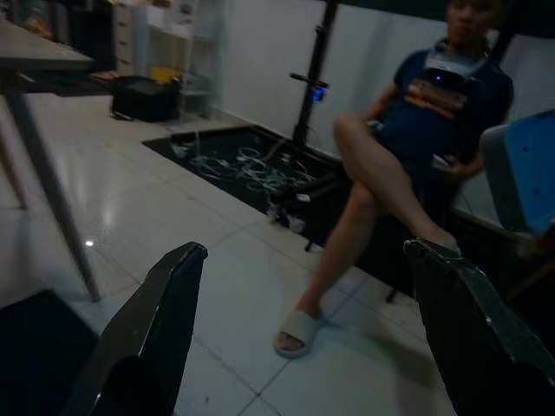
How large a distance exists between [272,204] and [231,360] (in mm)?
771

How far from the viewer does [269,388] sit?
0.92 meters

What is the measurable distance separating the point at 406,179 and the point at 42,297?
1091 mm

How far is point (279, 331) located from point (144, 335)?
1033mm

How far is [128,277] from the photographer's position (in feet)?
3.82

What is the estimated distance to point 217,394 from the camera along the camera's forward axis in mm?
880

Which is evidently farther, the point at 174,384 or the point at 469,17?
the point at 469,17

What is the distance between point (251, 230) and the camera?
1536 mm

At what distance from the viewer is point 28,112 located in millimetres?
816

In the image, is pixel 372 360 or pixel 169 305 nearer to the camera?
pixel 169 305

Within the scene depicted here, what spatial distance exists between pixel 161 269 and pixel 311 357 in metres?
1.04

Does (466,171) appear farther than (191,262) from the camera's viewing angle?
Yes

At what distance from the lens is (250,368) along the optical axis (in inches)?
37.69

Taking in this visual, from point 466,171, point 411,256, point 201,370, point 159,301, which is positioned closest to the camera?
point 159,301

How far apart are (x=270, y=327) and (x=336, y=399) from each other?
279 mm

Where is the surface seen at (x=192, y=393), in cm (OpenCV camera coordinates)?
(-22.1, 46.4, 87.0)

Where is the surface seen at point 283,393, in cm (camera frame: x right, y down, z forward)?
(0.4, 48.8, 91.3)

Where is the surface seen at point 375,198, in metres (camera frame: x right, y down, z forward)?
(0.257, -0.017, 0.968)

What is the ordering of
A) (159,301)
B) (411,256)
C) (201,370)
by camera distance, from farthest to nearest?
(201,370), (411,256), (159,301)

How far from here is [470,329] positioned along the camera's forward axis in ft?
0.25

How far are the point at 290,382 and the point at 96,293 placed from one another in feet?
2.06

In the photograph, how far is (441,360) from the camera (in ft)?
0.28

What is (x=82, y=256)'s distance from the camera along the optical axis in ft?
3.29
